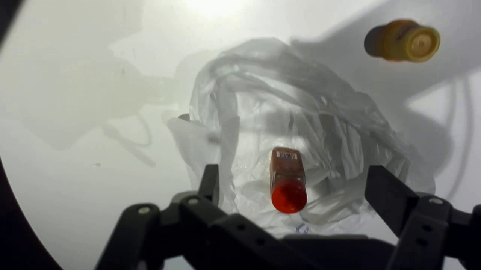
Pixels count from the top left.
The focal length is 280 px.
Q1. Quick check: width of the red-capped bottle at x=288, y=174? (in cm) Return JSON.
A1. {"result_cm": 4.6}

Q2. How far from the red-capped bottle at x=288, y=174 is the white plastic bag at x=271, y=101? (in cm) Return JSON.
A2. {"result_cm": 10.9}

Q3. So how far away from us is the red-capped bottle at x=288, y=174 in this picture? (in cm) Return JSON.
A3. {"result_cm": 36.7}

